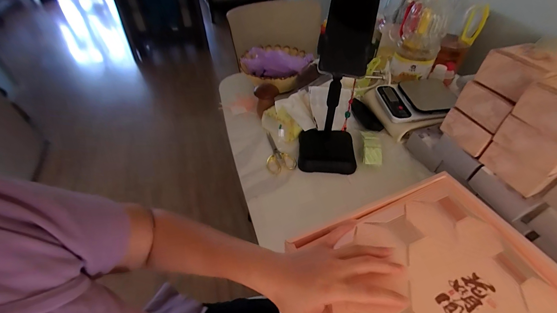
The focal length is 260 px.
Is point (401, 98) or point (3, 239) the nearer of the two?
point (3, 239)

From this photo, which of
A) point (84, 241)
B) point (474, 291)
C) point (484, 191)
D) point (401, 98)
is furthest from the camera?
point (401, 98)

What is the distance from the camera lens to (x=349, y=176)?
54.0 cm

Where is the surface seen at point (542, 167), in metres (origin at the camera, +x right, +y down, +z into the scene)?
(0.361, 0.015, 0.352)

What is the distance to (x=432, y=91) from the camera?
2.301 feet

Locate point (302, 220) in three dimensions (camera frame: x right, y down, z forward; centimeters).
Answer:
(4.9, 13.3, 53.5)

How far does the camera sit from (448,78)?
27.41 inches

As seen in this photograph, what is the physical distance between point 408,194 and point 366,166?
117mm

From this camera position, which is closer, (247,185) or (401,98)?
(247,185)

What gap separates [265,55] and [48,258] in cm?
65.0

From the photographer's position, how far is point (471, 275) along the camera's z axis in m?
0.334

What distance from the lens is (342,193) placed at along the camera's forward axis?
535 mm

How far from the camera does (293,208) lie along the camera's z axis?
0.532 metres

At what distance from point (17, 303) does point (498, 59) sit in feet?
1.940

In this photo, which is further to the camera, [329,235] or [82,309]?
[329,235]

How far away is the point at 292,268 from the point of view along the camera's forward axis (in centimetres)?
32.0

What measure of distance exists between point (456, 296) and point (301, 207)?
285mm

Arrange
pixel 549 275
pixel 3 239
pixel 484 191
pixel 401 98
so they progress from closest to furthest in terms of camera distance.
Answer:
pixel 3 239 → pixel 549 275 → pixel 484 191 → pixel 401 98

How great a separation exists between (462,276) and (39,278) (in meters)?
0.443

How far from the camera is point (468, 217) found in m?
0.403

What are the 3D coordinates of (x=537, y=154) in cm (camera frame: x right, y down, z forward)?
(35.5, -0.2, 35.3)

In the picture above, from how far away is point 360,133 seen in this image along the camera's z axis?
0.586 meters

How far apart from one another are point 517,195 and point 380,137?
24.7 centimetres
